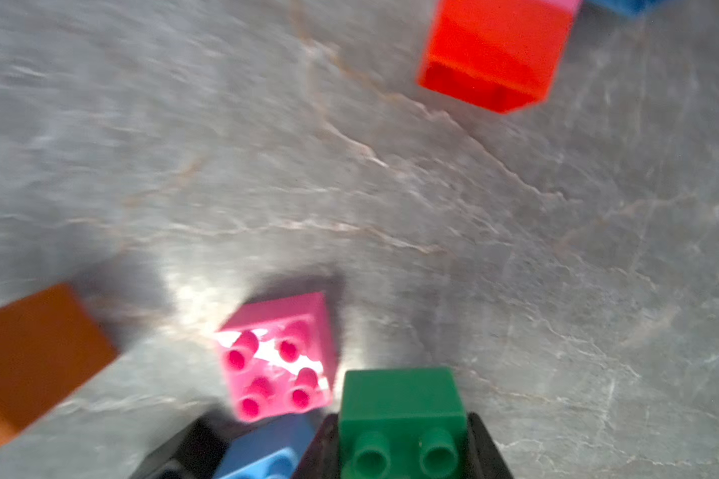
Prompt: how much do we translate the arm in the plane at right angles to the fingers to target the green brick @ x=402, y=408
(in centimetres)
Response: right by 0 centimeters, then up by 2 centimeters

Prompt: Horizontal and vertical move so the jaws point at the pink square studded plastic brick @ x=278, y=358, in centimetres?
Response: left by 4 centimeters, then up by 1 centimeter

Prompt: How far do I shift left or right to line up with the lego @ x=0, y=367, in centimetres?
Response: left by 11 centimeters

